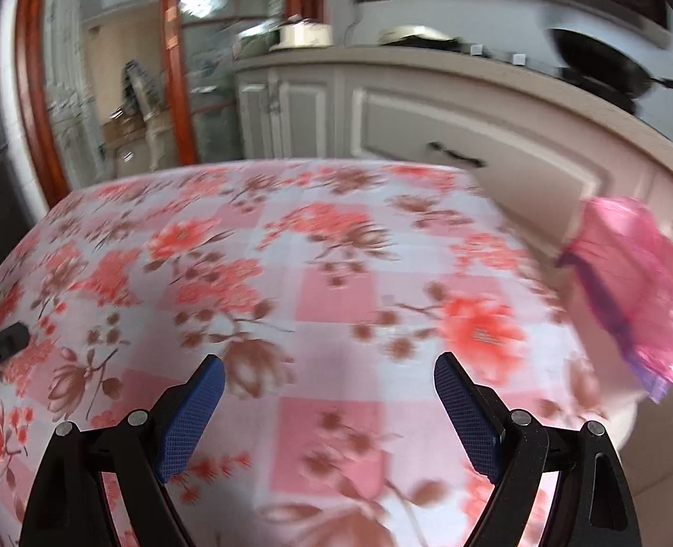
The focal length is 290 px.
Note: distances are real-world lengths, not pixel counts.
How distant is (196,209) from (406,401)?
0.993 feet

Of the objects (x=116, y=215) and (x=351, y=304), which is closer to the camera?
(x=351, y=304)

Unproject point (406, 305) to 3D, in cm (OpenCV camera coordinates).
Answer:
(5.1, 2.3, 20.8)

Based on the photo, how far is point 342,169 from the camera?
0.40 m

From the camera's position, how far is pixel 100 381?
146 mm

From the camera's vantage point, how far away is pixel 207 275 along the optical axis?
229mm

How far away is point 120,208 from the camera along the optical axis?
336 mm

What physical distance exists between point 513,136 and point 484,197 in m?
0.19

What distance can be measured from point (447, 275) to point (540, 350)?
0.10m

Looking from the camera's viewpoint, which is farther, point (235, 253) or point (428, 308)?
point (235, 253)

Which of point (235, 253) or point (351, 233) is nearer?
point (235, 253)

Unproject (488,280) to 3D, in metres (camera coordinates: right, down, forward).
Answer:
(0.133, 0.005, 0.231)

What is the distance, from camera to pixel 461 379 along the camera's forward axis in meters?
0.09

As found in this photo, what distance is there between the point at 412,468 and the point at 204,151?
5.390ft

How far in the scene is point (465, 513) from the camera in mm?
100

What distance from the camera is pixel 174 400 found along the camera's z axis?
78mm

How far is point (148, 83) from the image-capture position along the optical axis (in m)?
1.76
